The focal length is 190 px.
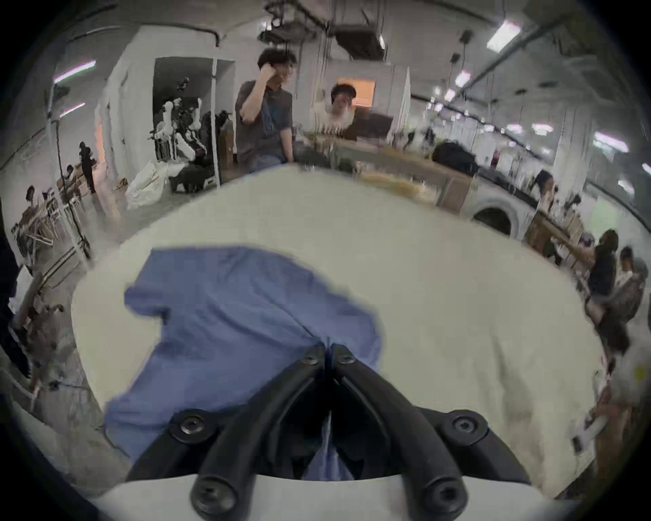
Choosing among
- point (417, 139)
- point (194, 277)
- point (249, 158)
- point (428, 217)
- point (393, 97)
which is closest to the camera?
point (194, 277)

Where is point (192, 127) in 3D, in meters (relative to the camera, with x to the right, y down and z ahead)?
(-1.694, -1.693, 1.669)

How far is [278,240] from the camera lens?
0.40 meters

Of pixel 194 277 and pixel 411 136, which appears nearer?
pixel 194 277

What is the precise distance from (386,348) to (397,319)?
5.9 centimetres

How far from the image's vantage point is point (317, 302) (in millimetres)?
286

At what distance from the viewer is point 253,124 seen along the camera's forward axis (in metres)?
0.97

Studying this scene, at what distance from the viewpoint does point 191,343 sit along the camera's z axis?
198 mm

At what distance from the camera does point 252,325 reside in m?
0.24

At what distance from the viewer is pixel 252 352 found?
21.0 centimetres

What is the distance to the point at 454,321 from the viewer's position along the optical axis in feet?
0.96

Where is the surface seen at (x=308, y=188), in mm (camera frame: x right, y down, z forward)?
(-62, -263, 665)

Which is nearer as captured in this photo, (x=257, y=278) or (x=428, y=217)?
(x=257, y=278)

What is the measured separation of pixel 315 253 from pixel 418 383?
0.941 ft

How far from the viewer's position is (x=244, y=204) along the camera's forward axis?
19.93 inches

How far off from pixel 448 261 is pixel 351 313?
0.33 meters

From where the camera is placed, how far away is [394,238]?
1.569 feet

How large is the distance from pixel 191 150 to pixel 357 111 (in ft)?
6.54

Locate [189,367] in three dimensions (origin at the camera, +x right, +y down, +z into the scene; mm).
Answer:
(-163, 127, 170)

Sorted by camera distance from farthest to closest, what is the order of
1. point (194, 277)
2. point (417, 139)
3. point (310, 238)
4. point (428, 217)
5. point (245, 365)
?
1. point (417, 139)
2. point (428, 217)
3. point (310, 238)
4. point (194, 277)
5. point (245, 365)

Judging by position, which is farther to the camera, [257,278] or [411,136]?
[411,136]

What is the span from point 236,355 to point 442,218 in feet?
2.71

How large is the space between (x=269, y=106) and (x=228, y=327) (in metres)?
1.27
